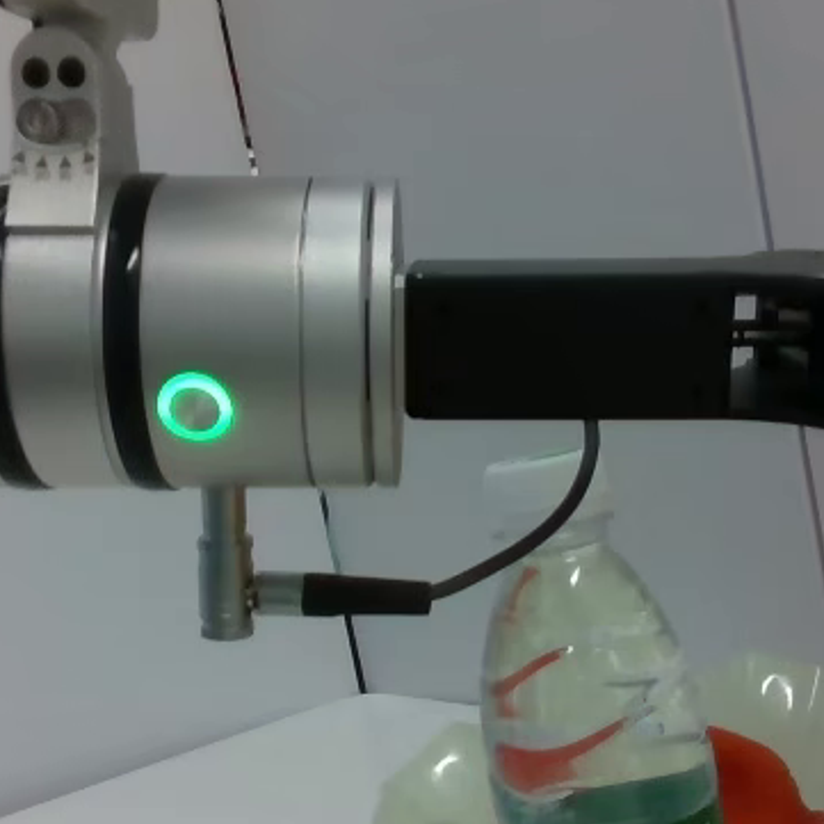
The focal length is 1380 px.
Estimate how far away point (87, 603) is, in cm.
85.4
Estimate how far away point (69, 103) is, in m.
0.25
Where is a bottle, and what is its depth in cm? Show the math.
Position in the image: (606, 788)
Opposite edges: (493, 793), (712, 755)
Size in the image = √((712 - 493)² + (793 - 755)²) = 222 px
Actual size ≈ 5.7 cm
Depth = focal length × actual size / size in the image = 1380 × 5.7 / 222 = 35.4 cm
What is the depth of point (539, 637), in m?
0.35
